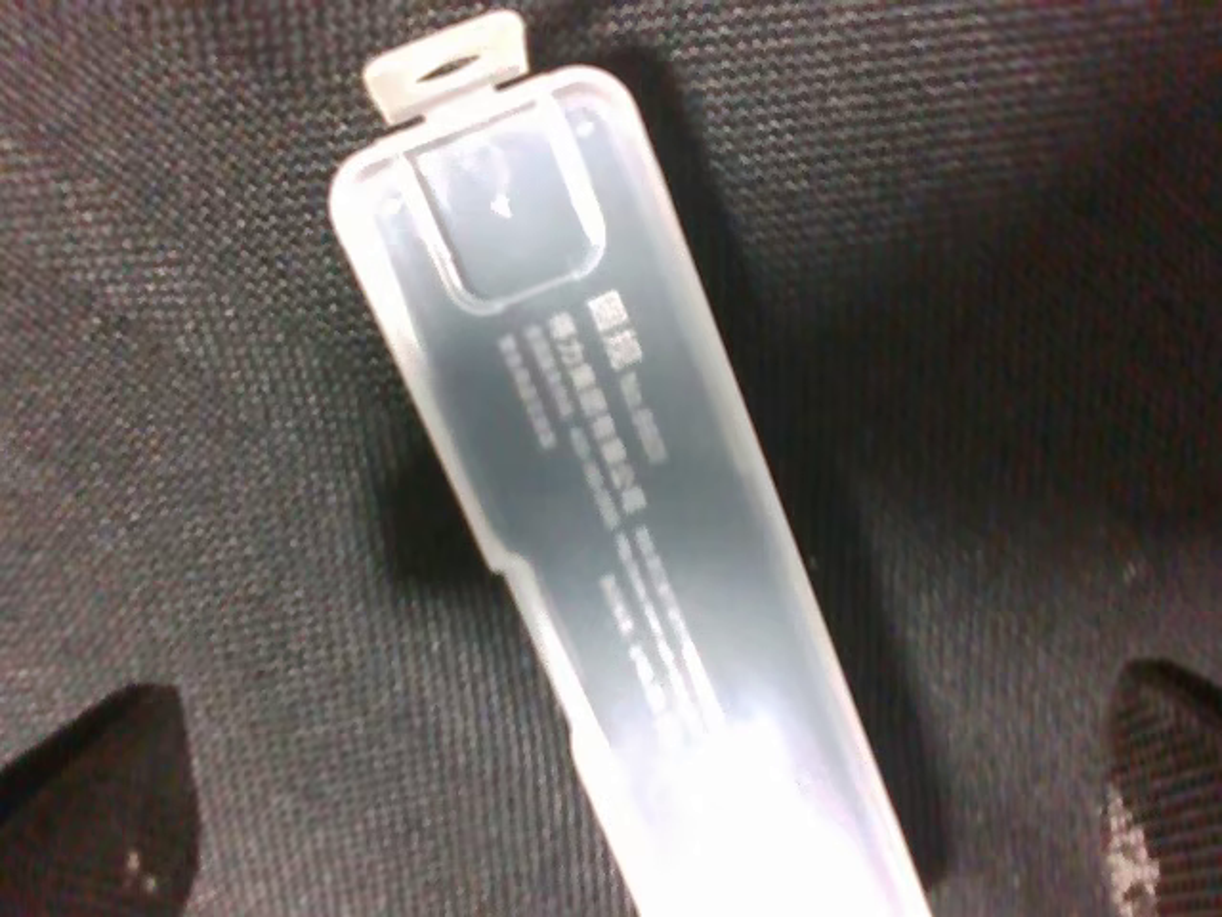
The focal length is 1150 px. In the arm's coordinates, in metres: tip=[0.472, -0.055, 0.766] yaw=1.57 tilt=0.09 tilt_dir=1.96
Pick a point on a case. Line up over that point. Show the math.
Case: pixel (611, 518)
Where the gripper would land: (642, 687)
Offset right in the image ~ -0.003 m
Offset up in the image ~ 0.021 m
Image right, in the arm's axes = (cos(yaw), sin(yaw)) = (cos(1.57), sin(1.57)) = (0.001, 1.000)
Image up, in the arm's axes = (-sin(yaw), cos(yaw)) = (-1.000, 0.001)
Move = offset right * image right + offset up * image up = -0.003 * (0.001, 1.000) + 0.021 * (-1.000, 0.001) = (-0.021, -0.003) m
New position = tip + move = (0.472, -0.055) + (-0.021, -0.003) = (0.451, -0.058) m
Distance to move = sqrt((-0.021)**2 + (-0.003)**2) = 0.021 m
Lined up before moving (within 0.02 m)? 0.021 >= 0.02, so no
